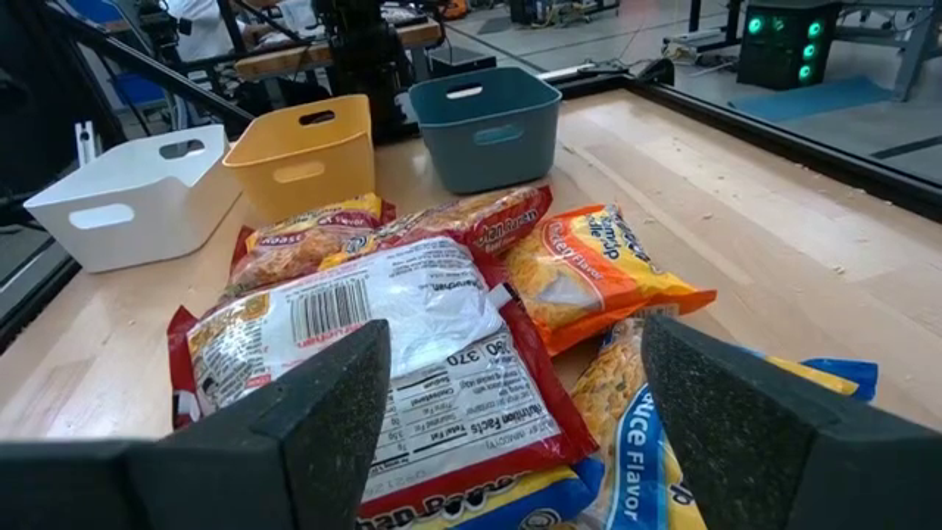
Projected onto the approach axis, the distance from the fingertips to the barcode at <330, 309> comes to 67 millimetres.
The TCP must translate sideways to align with the barcode at <330, 309>, by 63 millimetres left.
